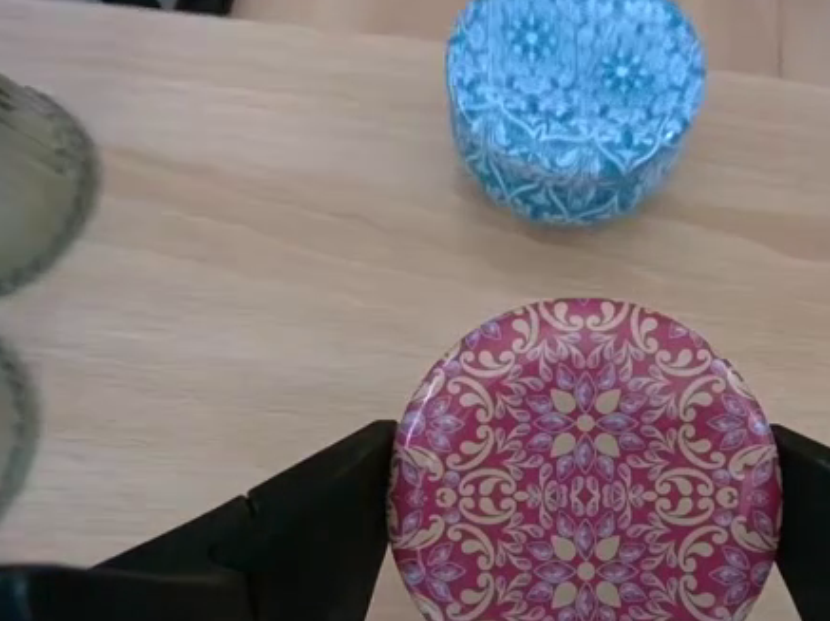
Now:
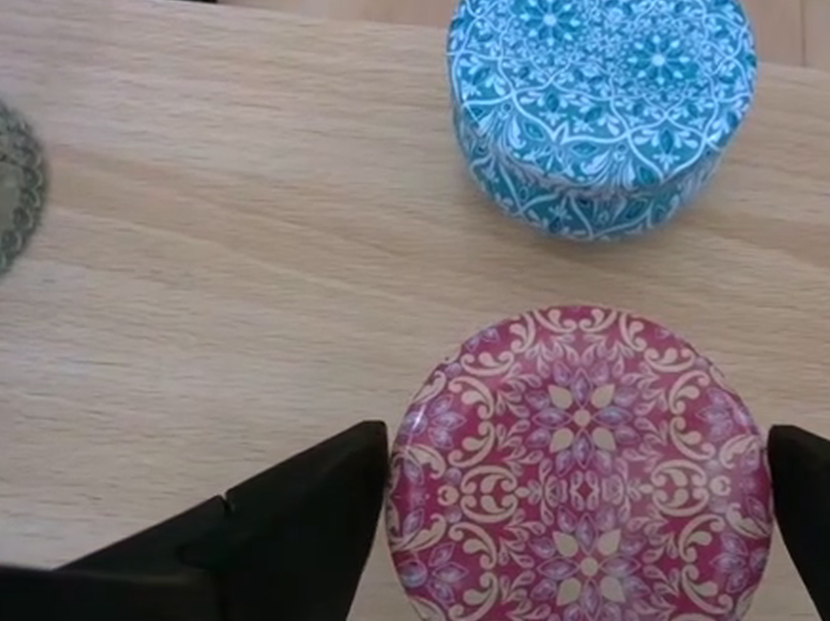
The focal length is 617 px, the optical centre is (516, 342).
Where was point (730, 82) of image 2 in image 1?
[681, 90]
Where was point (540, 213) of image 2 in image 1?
[524, 200]
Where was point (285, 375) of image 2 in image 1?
[307, 339]
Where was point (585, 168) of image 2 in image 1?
[560, 161]
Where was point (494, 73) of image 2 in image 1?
[484, 82]
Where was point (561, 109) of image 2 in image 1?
[539, 112]
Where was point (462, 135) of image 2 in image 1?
[458, 135]
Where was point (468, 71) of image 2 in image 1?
[462, 81]
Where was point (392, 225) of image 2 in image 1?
[398, 212]
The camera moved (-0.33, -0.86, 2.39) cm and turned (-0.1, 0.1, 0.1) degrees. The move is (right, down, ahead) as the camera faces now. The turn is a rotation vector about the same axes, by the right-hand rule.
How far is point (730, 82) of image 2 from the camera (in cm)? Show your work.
Match in image 1: (681, 90)
Lens distortion: small
Without the rotation = (681, 90) rotated by (0.1, -0.1, -0.1) degrees = (680, 89)
Parallax in x = 680 − 730 = -50 px
Pixels from centre = 680 − 516 = 164 px
Depth = (focal length × move right − pixels from centre × move ahead) / parallax = (617 × (-0.33) − 164 × 2.39) / (-50) = (-203.61 − 391.96) / (-50) = -595.57 / (-50) = 11.9 cm
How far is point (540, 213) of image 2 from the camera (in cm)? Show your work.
Match in image 1: (524, 200)
Lens distortion: small
Without the rotation = (524, 200) rotated by (0.1, -0.1, -0.1) degrees = (523, 199)
Parallax in x = 523 − 540 = -17 px
Pixels from centre = 523 − 516 = 7 px
Depth = (focal length × move right − pixels from centre × move ahead) / parallax = (617 × (-0.33) − 7 × 2.39) / (-17) = (-203.61 − 16.73) / (-17) = -220.34 / (-17) = 13.0 cm
